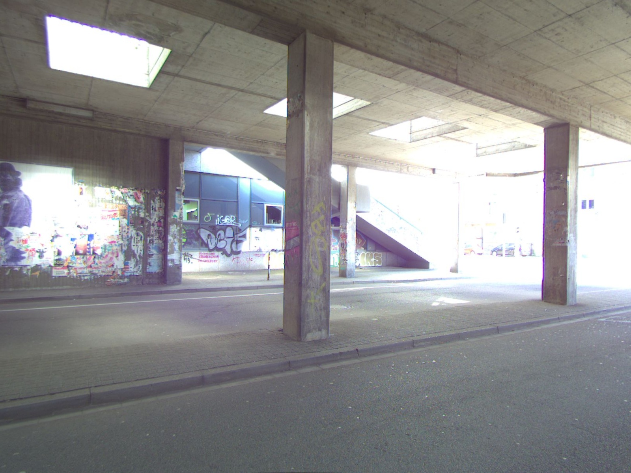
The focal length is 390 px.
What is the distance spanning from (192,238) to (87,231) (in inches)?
210

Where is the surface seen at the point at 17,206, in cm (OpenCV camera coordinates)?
(-797, -78, 1009)

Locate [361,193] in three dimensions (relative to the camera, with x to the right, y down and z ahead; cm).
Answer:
(200, -182, 1721)

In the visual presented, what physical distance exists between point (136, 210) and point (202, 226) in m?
4.81

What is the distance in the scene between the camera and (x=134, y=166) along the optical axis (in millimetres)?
11710

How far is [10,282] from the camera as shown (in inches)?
394

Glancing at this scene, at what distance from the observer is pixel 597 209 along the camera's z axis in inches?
1696

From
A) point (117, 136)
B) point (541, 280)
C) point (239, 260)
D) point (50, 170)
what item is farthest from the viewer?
point (239, 260)

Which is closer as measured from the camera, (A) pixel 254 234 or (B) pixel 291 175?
(B) pixel 291 175

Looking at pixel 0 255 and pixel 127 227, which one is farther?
pixel 127 227

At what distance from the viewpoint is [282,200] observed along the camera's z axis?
553cm

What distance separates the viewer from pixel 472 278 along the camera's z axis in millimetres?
16396

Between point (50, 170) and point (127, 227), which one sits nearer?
point (50, 170)

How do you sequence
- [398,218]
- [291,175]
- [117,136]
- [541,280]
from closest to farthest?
[291,175], [541,280], [117,136], [398,218]

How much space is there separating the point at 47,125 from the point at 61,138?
457 mm

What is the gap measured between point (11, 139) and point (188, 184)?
6.62m

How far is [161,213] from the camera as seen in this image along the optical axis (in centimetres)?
1214

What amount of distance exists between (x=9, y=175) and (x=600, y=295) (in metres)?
15.8

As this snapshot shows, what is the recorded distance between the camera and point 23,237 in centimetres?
1017

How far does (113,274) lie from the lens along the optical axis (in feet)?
37.3

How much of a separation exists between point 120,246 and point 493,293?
10.9m

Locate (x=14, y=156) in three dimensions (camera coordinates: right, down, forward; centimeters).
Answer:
(-800, -205, 1005)

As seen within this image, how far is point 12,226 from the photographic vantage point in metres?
10.0
